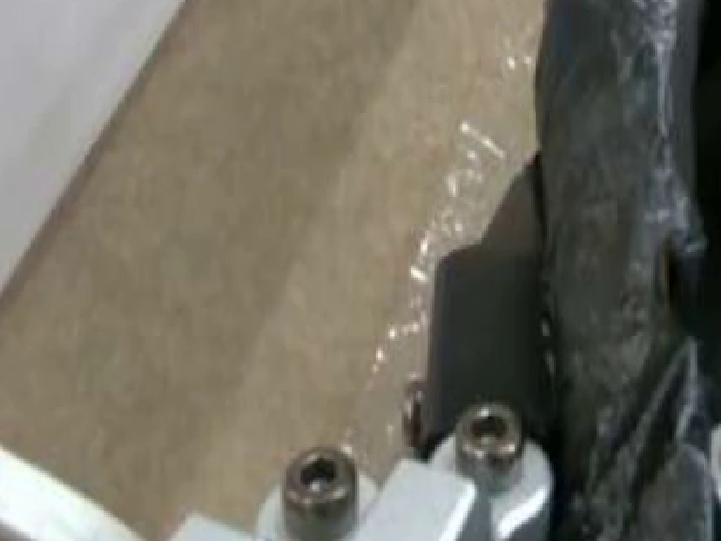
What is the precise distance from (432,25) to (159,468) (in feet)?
0.957

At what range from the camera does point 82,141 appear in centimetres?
55.9

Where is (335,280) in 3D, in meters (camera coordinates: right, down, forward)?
(-0.013, 0.005, 0.543)

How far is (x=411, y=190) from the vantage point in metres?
0.564

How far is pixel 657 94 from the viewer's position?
0.100 metres

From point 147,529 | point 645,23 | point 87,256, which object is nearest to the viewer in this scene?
point 645,23

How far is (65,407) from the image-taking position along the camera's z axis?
1.715 ft

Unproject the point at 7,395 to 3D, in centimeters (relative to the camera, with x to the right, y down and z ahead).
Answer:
(-19.7, 5.3, 52.7)

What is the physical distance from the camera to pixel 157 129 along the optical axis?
592 mm

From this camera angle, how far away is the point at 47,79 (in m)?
0.515

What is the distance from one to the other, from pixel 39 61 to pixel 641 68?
459 mm

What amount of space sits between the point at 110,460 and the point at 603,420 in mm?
451

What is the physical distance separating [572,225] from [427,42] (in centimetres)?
52.1

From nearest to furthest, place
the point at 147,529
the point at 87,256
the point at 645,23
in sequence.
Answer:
the point at 645,23 < the point at 147,529 < the point at 87,256

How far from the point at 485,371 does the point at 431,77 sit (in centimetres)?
50.7

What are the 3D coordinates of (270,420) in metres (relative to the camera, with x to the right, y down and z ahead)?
(-0.049, 0.065, 0.511)

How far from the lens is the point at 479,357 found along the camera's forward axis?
0.106 m

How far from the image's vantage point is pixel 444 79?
59.7cm

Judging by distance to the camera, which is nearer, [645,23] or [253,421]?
[645,23]

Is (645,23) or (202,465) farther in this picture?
(202,465)

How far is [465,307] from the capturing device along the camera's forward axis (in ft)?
0.369

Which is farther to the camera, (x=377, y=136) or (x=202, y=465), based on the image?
(x=377, y=136)
